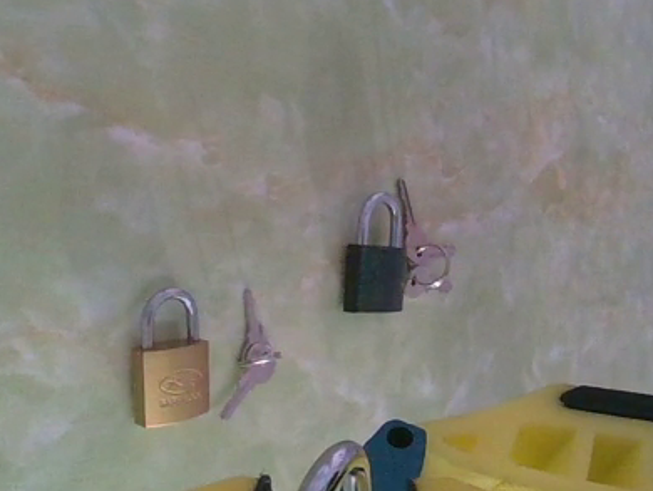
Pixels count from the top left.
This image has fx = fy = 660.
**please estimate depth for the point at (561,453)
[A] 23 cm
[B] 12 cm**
[B]

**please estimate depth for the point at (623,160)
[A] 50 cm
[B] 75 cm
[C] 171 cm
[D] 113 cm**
[A]

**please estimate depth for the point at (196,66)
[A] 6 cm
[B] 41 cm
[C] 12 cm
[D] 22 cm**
[D]

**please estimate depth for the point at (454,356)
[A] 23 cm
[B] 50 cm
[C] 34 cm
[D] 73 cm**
[C]

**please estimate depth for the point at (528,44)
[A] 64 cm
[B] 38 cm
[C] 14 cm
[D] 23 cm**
[B]

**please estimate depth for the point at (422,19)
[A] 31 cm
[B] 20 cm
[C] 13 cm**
[A]

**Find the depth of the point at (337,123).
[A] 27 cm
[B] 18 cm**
[A]

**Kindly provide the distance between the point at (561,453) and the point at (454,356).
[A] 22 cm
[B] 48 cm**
[A]

